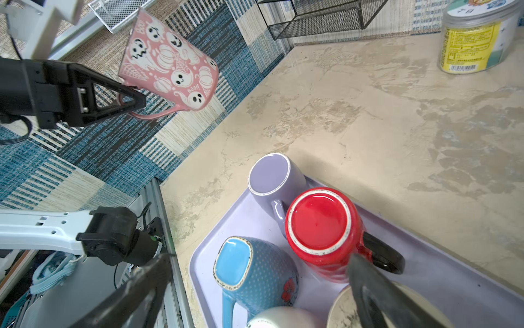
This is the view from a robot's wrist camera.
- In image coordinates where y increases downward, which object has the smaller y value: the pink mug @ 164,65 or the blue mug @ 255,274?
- the pink mug
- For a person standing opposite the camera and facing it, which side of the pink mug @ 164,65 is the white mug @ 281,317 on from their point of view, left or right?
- left
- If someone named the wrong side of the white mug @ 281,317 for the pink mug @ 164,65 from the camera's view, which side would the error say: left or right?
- right
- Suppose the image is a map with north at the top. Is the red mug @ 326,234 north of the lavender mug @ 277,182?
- no
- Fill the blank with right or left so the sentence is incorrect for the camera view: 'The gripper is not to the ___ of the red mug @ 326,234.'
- left
